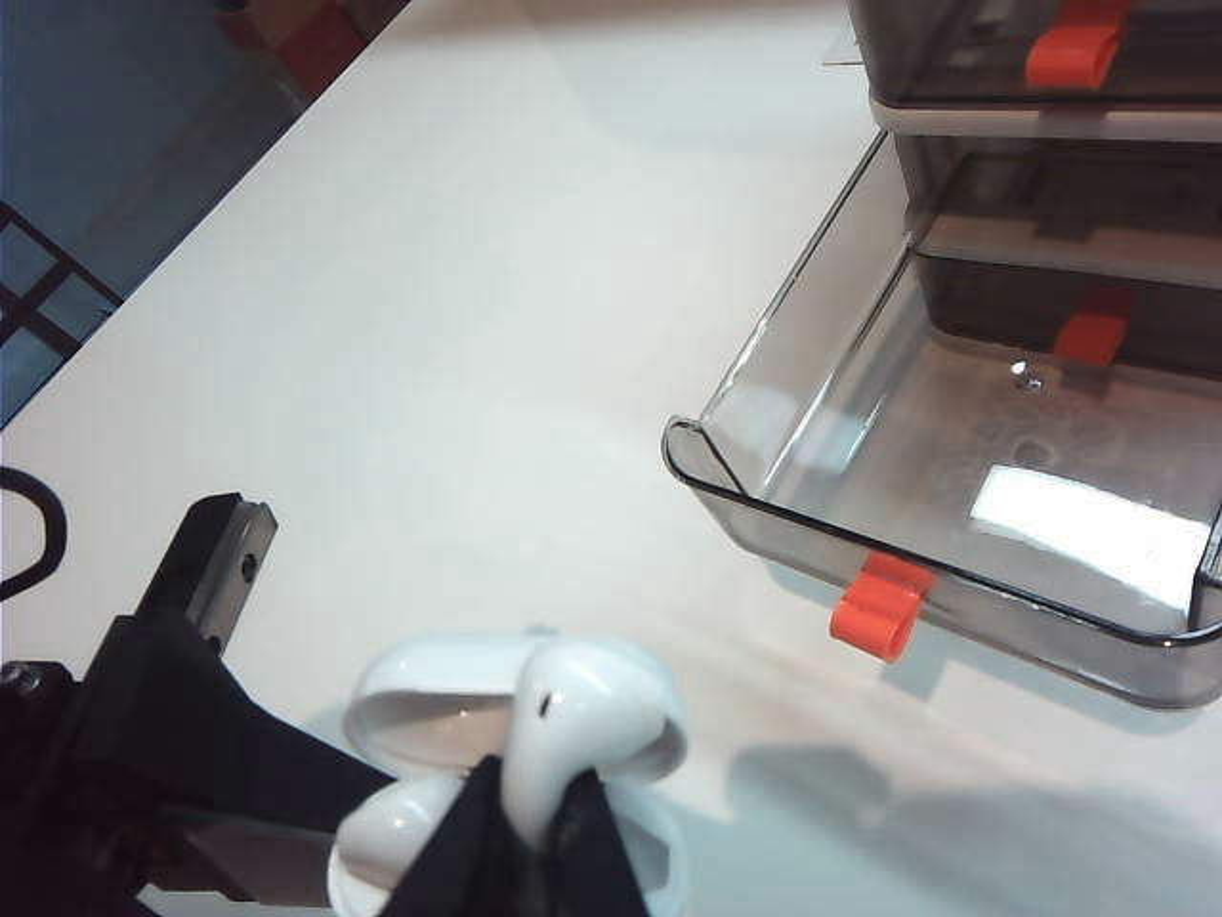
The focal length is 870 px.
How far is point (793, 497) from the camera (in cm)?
31.8
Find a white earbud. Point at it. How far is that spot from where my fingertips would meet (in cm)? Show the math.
Where the fingertips would meet: pixel (540, 794), depth ≈ 9.6 cm
White earbud: pixel (596, 705), depth ≈ 9.2 cm
Forward = object depth - fingertip depth = 9.2 - 9.6 = -0.4 cm
Right of the fingertips ≈ 0.6 cm
Down from the fingertips ≈ -1.1 cm
Total distance = sqrt(forward^2 + right^2 + down^2) = sqrt((-0.4)^2 + 0.6^2 + (-1.1)^2) = 1.3 cm
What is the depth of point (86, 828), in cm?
14.2
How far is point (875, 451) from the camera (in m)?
0.31
